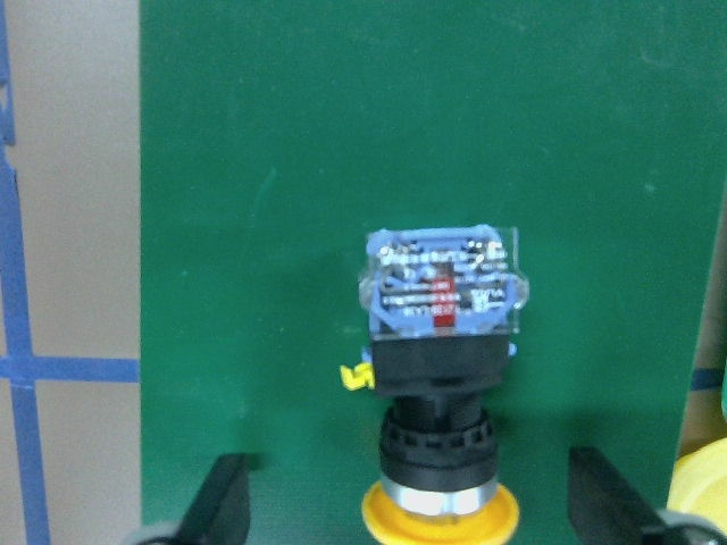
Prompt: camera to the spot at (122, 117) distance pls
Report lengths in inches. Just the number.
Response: 7.8

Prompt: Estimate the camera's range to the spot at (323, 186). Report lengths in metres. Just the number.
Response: 0.134

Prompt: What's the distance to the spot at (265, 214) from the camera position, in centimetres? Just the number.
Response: 13.5

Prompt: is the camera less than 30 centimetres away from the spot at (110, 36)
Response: yes

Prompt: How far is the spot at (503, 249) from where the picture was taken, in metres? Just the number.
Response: 0.136

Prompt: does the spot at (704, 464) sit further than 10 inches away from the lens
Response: no

